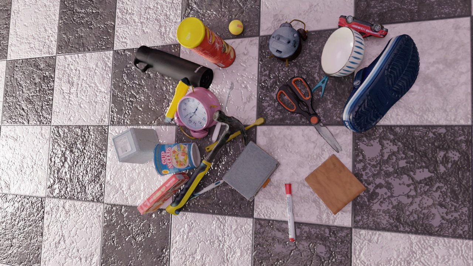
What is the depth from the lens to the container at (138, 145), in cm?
99.1
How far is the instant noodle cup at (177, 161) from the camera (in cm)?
95.6
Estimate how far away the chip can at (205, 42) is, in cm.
87.5
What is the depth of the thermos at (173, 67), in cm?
99.2
